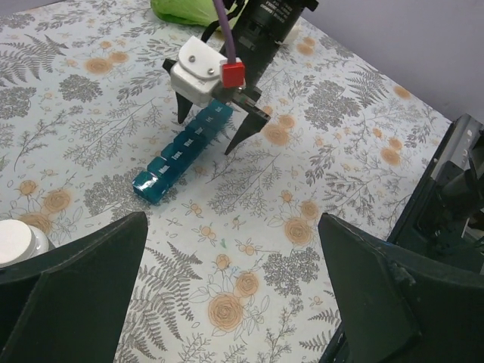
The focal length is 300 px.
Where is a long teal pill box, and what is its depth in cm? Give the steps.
Pixel: (165, 169)
Edges: (172, 141), (193, 160)
Span in pixels = √((193 − 172)² + (160 − 141)²) = 28 px
True span ≈ 3.9 cm
Distance from the camera = focal length × true span / span in pixels = 300 × 3.9 / 28 = 41.8 cm
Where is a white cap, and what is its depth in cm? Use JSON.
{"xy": [17, 238], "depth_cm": 24.2}
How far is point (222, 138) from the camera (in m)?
0.466
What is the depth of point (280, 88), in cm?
56.3
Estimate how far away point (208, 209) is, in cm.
39.5
